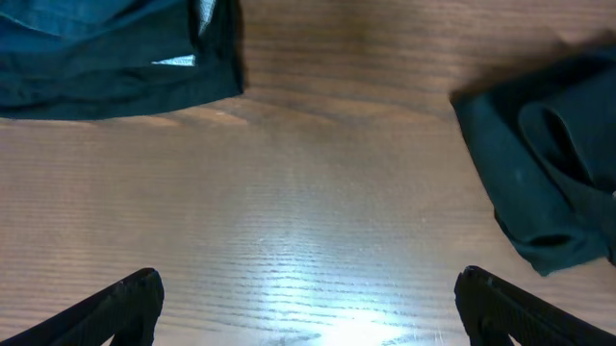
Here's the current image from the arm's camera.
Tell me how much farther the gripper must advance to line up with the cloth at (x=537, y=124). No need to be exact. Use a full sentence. Measured along the approach axis, the fingertips are short of the cloth at (x=537, y=124) by 154 mm.
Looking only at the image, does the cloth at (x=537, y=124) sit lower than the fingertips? No.
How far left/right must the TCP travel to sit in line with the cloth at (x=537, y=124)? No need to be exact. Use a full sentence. The lateral move that lines the hand up with the cloth at (x=537, y=124) is 170 mm right.
